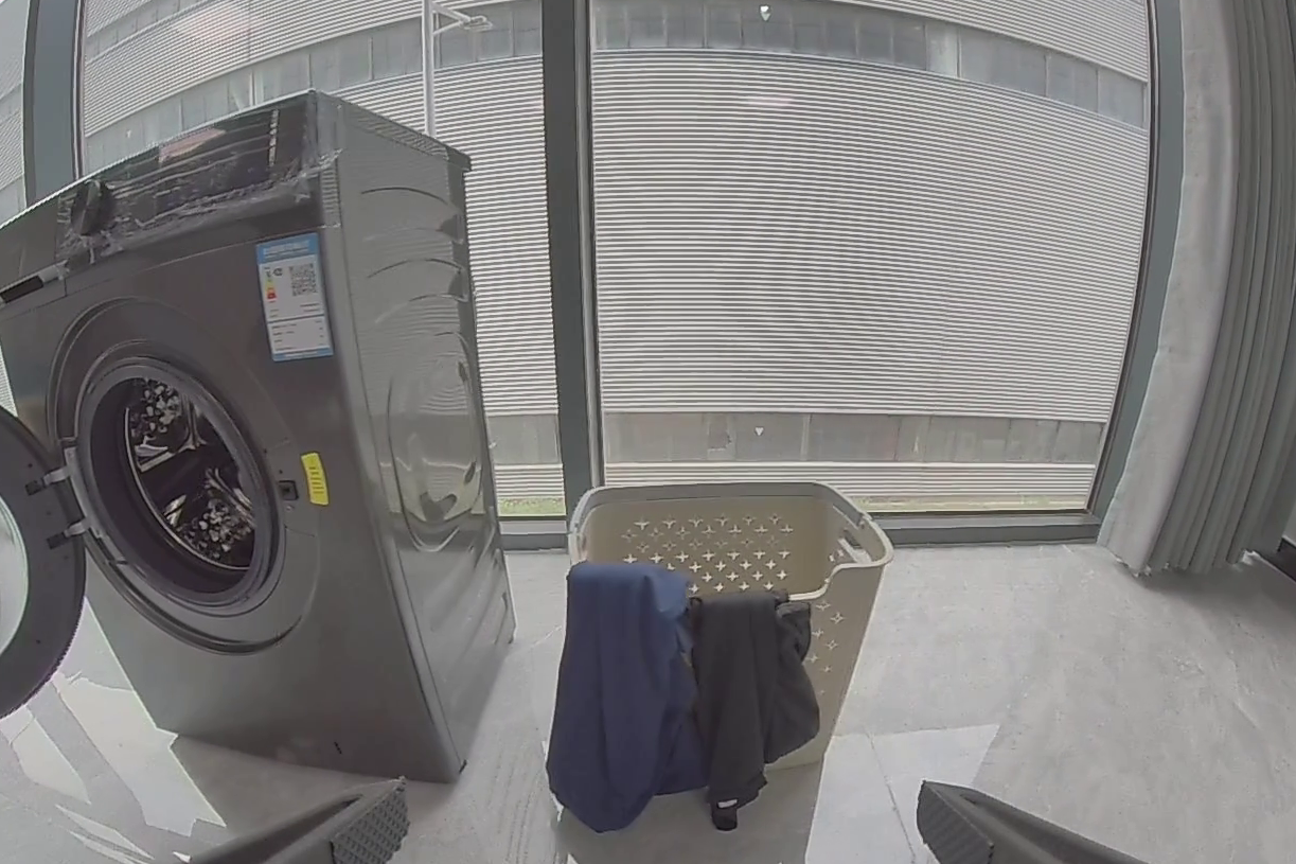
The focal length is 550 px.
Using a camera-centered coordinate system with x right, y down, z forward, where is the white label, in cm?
(-31.4, -21.3, 40.8)

